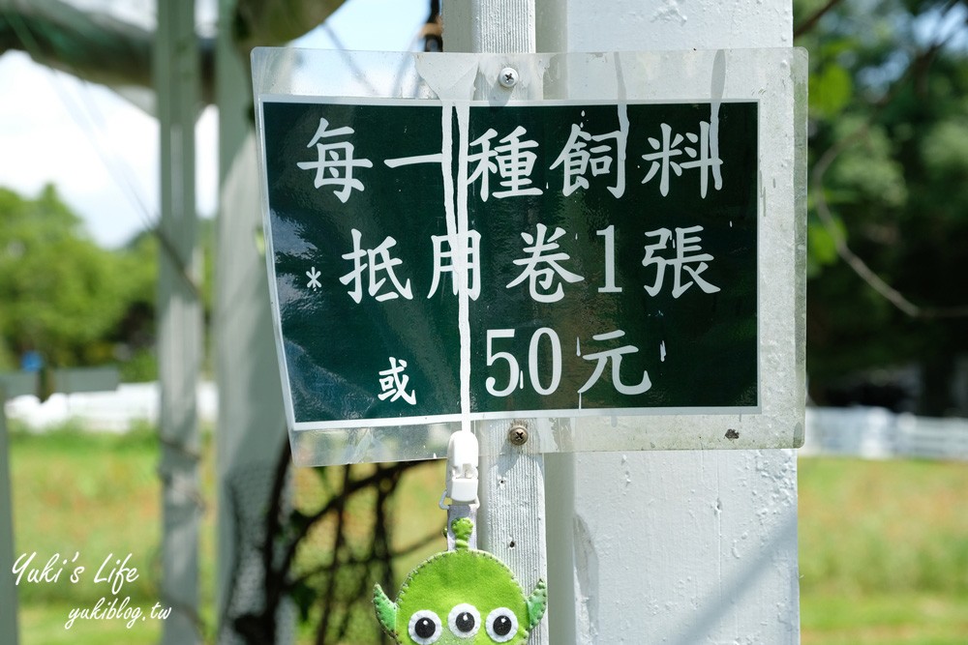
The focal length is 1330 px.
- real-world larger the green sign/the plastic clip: green sign
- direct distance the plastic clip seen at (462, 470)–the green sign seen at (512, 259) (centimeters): 12
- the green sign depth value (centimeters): 74
